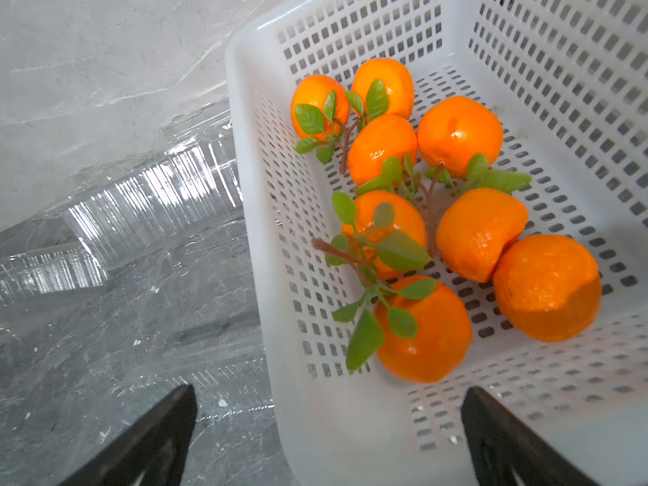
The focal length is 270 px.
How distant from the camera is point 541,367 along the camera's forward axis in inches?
5.79

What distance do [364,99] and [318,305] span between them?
0.596ft

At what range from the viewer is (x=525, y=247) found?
0.509 ft

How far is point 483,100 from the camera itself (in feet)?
0.867

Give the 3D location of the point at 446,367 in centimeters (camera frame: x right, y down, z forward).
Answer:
(6.7, 6.3, 14.4)

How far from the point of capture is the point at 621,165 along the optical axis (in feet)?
0.580

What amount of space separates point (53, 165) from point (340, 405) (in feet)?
1.692

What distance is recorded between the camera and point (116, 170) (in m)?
0.423

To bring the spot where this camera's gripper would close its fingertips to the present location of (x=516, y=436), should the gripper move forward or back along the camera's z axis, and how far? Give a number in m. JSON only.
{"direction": "back", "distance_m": 0.026}

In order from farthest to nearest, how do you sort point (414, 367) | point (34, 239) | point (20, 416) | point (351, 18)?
1. point (34, 239)
2. point (20, 416)
3. point (351, 18)
4. point (414, 367)

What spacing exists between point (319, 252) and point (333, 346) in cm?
6.6

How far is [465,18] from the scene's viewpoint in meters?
0.265

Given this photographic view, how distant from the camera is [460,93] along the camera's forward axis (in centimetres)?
27.6

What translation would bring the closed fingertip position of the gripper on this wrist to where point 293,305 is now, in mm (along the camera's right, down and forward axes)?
(-19, -21, 44)

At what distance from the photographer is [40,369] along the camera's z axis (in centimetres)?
31.0

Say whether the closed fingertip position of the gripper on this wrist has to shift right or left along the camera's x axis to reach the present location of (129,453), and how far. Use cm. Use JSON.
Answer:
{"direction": "left", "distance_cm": 4.7}

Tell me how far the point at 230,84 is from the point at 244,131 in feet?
0.200

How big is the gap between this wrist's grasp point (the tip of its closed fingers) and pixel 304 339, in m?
0.042

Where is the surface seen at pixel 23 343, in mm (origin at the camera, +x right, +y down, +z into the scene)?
(-357, 112, 335)

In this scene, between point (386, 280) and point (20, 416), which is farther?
point (20, 416)

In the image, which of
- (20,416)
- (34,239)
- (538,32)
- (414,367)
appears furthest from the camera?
(34,239)

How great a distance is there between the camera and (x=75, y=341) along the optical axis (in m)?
0.312

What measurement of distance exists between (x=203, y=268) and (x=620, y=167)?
1.178ft

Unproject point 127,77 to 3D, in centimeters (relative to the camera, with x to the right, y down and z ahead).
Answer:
(-23.3, -18.4, 33.2)

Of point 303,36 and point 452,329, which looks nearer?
point 452,329

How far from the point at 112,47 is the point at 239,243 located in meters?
0.245
